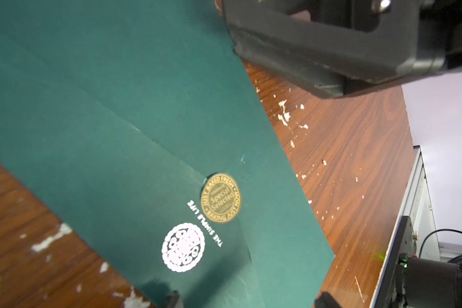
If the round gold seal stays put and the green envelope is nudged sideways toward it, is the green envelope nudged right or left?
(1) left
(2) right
(2) right
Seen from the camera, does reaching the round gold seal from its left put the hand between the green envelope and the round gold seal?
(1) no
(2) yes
(2) yes
